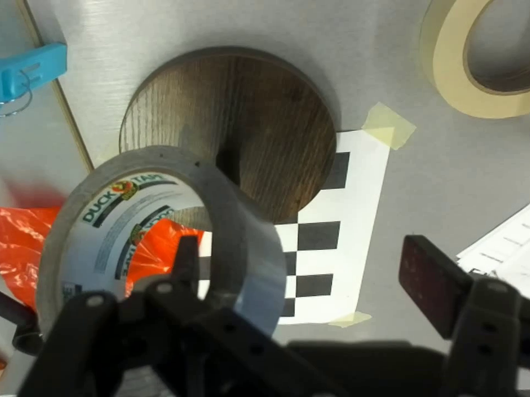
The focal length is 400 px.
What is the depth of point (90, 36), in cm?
27.5
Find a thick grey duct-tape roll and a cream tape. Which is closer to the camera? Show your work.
Thick grey duct-tape roll: at (154, 181), depth ≈ 18.0 cm
Cream tape: at (385, 125), depth ≈ 31.7 cm
Comparison: 18.0 < 31.7
Answer: thick grey duct-tape roll
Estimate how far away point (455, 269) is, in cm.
12.8
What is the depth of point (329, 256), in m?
0.42
